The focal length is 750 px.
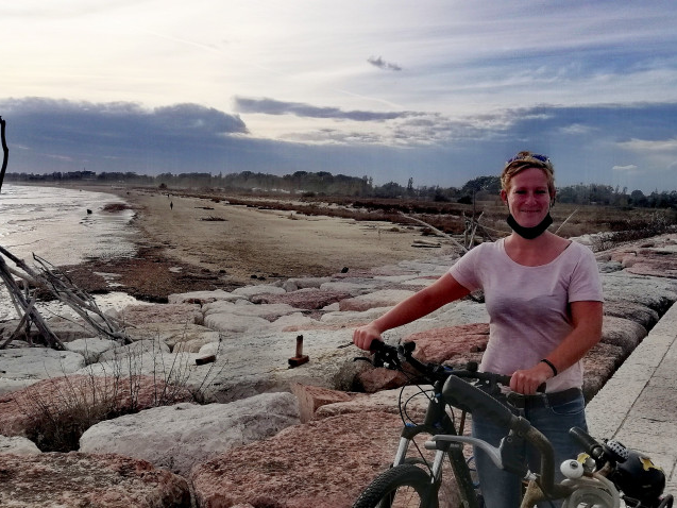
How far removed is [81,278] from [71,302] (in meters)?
6.03

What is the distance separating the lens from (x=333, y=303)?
8.98 metres

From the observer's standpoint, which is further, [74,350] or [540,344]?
[74,350]

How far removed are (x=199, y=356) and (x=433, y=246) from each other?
15.0 meters

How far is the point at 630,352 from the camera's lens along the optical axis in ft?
18.6

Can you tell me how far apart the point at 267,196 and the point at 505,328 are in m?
69.0

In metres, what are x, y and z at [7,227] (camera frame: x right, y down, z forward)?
(-11.71, -0.92, 26.44)

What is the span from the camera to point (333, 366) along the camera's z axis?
474cm

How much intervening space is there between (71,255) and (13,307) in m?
6.29

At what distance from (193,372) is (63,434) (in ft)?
4.17

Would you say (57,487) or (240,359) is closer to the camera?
(57,487)

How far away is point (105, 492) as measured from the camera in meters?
2.69

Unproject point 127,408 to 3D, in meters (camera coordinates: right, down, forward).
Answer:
(-1.15, 0.84, 4.06)

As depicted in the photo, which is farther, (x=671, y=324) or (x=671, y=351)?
(x=671, y=324)

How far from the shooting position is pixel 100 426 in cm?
361

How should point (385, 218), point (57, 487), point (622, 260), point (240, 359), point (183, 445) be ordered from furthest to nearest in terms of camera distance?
point (385, 218)
point (622, 260)
point (240, 359)
point (183, 445)
point (57, 487)

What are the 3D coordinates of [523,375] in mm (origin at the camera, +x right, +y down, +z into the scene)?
(397, 261, 1616)

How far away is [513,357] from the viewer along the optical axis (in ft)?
6.15

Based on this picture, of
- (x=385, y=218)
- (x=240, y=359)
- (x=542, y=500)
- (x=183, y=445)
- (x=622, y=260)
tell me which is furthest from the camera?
(x=385, y=218)

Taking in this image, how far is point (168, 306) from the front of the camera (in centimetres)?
893

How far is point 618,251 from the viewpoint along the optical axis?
15.1 meters

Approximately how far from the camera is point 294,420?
383 cm
